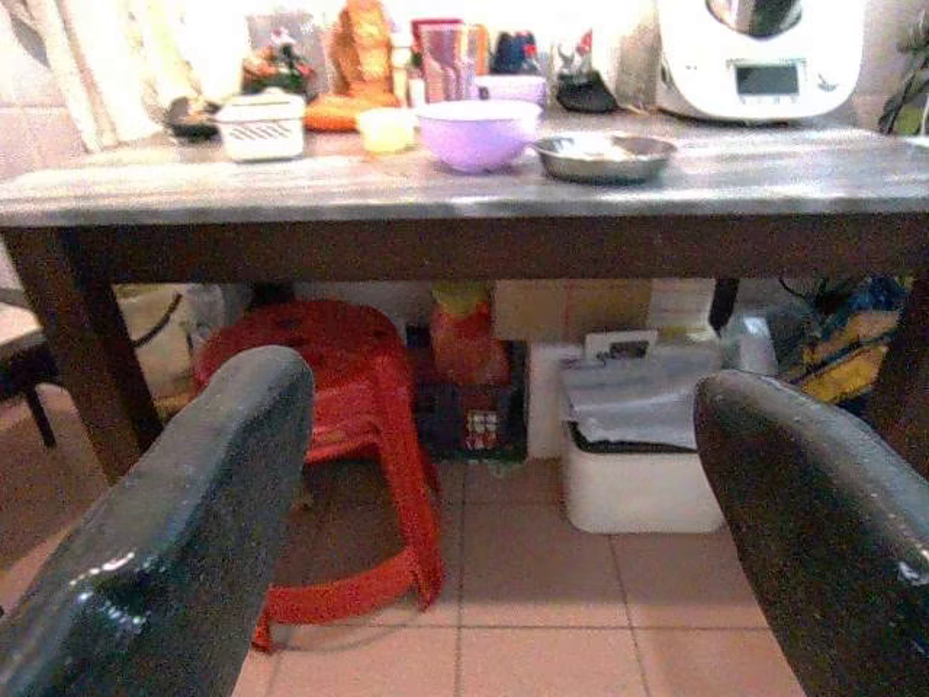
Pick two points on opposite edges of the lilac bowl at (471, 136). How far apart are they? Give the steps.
True size: about 12.3 cm
Opposite edges: (421, 136), (533, 136)
Size in pixels = 533 - 421 = 112 px
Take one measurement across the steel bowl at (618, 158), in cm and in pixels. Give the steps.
True size: about 12.8 cm
Opposite edges: (540, 158), (668, 158)
Size in pixels = 668 - 540 = 128 px
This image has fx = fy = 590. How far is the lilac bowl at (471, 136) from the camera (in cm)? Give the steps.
Depth = focal length * true size / size in pixels = 590 * 12.3 / 112 = 64.8 cm
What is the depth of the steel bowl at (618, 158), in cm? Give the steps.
Depth = focal length * true size / size in pixels = 590 * 12.8 / 128 = 59.0 cm
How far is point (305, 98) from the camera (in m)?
1.010
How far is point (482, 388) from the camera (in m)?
1.239
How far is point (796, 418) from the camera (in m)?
0.080
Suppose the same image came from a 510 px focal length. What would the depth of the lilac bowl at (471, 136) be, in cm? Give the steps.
Depth = focal length * true size / size in pixels = 510 * 12.3 / 112 = 56.0 cm
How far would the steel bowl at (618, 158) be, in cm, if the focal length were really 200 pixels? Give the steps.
Depth = focal length * true size / size in pixels = 200 * 12.8 / 128 = 20.0 cm
